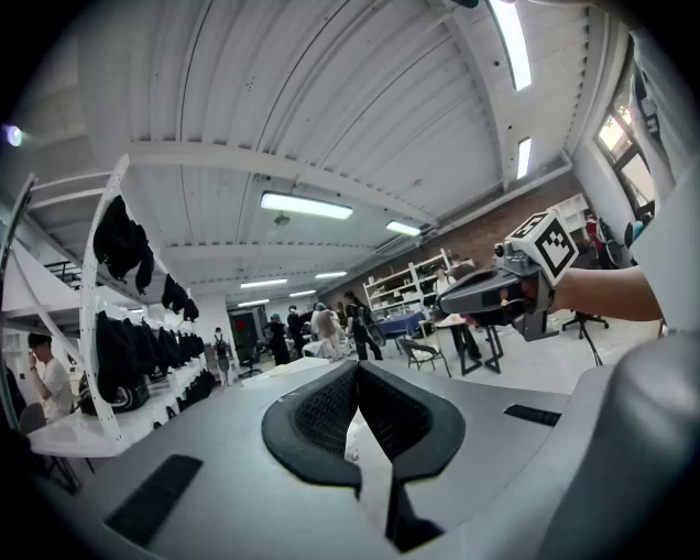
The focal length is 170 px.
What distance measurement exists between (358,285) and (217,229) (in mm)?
4448

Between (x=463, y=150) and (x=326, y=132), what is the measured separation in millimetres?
2062

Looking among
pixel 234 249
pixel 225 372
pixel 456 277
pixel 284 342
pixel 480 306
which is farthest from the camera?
pixel 225 372

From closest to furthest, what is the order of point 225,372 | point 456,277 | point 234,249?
point 456,277 < point 234,249 < point 225,372

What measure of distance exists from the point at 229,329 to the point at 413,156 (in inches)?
256.19

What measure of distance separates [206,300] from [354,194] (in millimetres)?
5522

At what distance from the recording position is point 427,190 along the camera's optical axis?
2.782m

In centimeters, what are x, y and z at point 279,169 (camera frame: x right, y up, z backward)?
(-72.4, 111.9, -144.5)

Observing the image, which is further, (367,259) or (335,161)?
(367,259)

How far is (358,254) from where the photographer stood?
15.966 ft

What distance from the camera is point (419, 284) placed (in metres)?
4.471

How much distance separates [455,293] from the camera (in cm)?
20.9

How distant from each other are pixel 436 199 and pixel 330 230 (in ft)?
7.829

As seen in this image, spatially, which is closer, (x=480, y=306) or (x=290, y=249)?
(x=480, y=306)

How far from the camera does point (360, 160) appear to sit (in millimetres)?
1810

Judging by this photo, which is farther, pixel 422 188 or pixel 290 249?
pixel 290 249

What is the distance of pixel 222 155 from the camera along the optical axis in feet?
3.521

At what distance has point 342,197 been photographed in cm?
248.1

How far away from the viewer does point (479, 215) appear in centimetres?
351.2

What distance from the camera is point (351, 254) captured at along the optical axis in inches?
185.65

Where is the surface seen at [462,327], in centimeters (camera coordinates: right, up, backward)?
(166.4, -70.3, -213.8)

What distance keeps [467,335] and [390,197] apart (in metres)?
2.565

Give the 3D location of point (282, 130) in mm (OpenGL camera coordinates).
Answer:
(-632, 1389, -1177)
